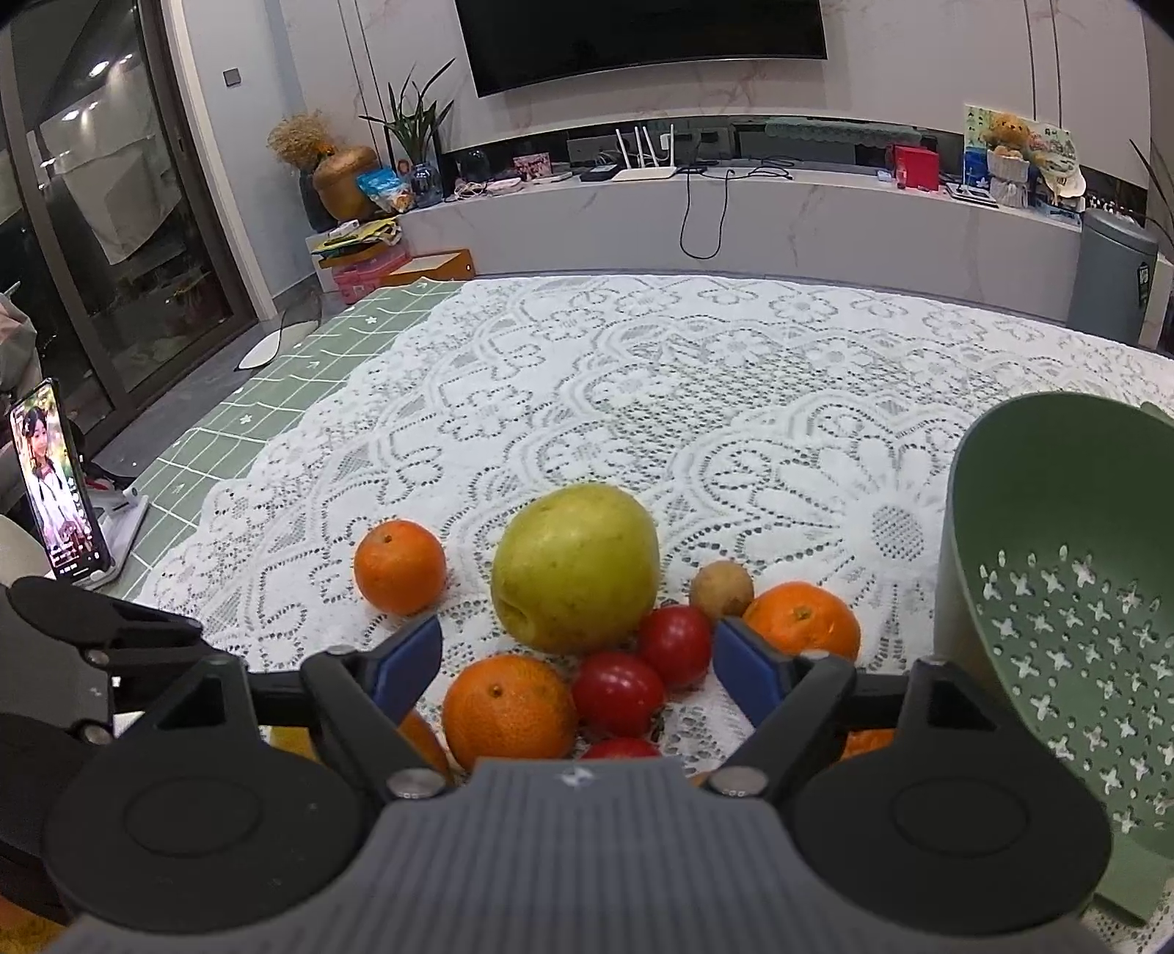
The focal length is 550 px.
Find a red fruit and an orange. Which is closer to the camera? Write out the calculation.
Red fruit: at (674, 643), depth ≈ 19.0 cm
Orange: at (507, 707), depth ≈ 16.6 cm
Comparison: 16.6 < 19.0
Closer: orange
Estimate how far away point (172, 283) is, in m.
2.071
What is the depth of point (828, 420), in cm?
30.4
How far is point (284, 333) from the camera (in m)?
1.316
